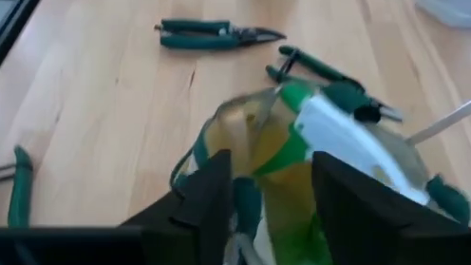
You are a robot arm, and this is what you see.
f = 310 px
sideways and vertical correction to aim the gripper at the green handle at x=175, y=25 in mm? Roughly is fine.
left: 105; up: 20
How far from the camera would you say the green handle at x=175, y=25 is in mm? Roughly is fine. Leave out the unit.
404
